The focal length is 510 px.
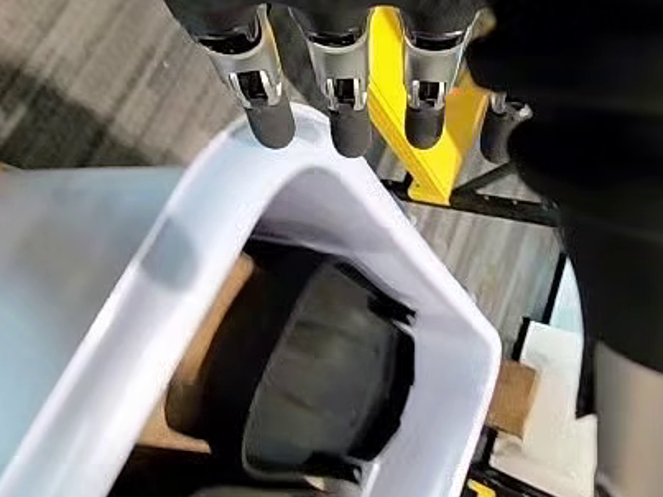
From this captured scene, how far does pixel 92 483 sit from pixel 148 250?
0.253ft

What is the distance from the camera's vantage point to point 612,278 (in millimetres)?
58

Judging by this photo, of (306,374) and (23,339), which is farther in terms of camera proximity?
(306,374)

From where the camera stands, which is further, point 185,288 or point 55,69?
point 55,69

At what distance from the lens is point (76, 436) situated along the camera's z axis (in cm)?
17.3

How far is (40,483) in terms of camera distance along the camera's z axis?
171 mm

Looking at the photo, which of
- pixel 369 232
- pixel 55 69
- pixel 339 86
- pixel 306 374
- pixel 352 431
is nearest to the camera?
pixel 339 86

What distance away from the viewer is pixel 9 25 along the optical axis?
56.5cm

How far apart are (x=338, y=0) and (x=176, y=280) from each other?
119 mm

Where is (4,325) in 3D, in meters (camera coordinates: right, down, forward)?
(-0.166, 0.039, 0.280)

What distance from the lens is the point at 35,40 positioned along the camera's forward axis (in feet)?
1.923

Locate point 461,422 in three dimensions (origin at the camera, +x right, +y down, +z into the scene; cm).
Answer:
(13.8, 18.5, 53.4)

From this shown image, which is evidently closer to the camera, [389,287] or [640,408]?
[640,408]

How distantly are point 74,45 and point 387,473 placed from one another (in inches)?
23.14

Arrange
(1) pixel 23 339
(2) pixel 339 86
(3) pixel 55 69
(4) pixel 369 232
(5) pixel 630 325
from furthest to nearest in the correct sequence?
(3) pixel 55 69
(4) pixel 369 232
(1) pixel 23 339
(2) pixel 339 86
(5) pixel 630 325

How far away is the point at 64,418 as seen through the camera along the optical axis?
0.175 metres

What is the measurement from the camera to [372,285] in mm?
424

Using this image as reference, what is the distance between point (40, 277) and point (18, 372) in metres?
0.054

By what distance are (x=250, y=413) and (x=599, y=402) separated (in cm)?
24.1

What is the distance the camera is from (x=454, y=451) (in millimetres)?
531

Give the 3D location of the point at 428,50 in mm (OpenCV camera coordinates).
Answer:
(27, -55, 142)

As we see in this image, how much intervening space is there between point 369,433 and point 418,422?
0.278ft

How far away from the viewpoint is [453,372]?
0.538 m
